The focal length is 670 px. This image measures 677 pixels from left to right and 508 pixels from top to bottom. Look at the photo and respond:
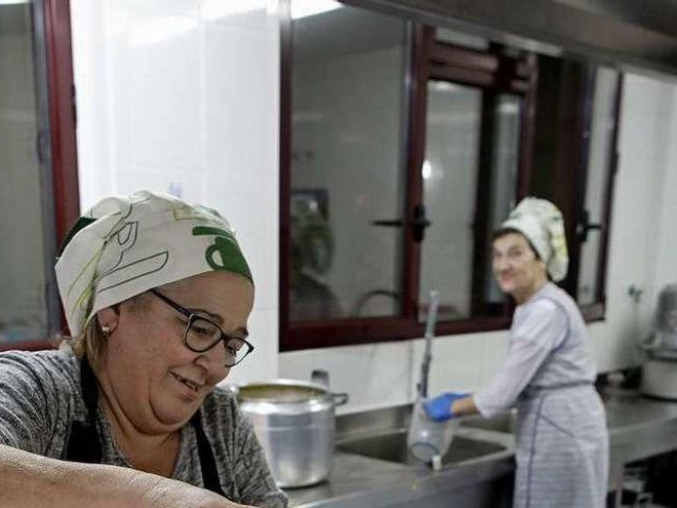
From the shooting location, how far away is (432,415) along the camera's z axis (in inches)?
78.0

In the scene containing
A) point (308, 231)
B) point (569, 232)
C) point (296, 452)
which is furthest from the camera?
point (569, 232)

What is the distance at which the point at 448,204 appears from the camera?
2.77m

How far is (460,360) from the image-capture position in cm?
259

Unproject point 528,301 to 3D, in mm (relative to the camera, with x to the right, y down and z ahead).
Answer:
(584, 145, 2087)

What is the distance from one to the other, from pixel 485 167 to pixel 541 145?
0.29 metres

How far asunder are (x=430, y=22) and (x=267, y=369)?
4.16ft

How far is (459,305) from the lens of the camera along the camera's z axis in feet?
9.14

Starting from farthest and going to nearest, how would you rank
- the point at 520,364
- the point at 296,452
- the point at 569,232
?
the point at 569,232 → the point at 520,364 → the point at 296,452

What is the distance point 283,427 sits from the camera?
1.58 metres

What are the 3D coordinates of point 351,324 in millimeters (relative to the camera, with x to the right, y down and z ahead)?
(42, 236, 2233)

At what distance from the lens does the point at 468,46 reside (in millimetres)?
2471

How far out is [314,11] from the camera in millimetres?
2182

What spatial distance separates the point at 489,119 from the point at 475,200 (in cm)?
34

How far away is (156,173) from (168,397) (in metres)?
0.87

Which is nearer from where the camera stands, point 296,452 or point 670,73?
point 670,73

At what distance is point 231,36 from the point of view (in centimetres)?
171

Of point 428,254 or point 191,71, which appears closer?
point 191,71

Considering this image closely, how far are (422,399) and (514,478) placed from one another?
0.38m

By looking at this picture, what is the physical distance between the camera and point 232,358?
88cm

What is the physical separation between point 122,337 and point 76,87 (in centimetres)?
95

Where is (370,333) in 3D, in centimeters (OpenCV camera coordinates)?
(11, 27, 228)

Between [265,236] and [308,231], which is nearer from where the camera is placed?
[265,236]
